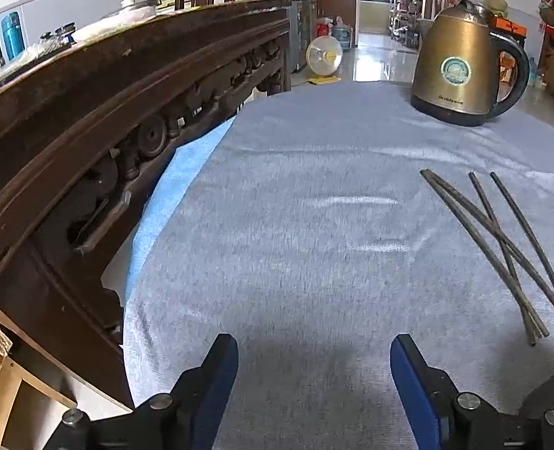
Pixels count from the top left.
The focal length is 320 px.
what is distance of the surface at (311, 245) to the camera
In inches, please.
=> approx. 11.1 inches
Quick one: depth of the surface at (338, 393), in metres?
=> approx. 0.180 metres
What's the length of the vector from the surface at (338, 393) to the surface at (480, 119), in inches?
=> approx. 20.6 inches
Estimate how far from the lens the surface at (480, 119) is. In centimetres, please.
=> approx. 45.7 centimetres
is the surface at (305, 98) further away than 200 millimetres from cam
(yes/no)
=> yes
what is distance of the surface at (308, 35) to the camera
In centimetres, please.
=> approx. 297.0 centimetres
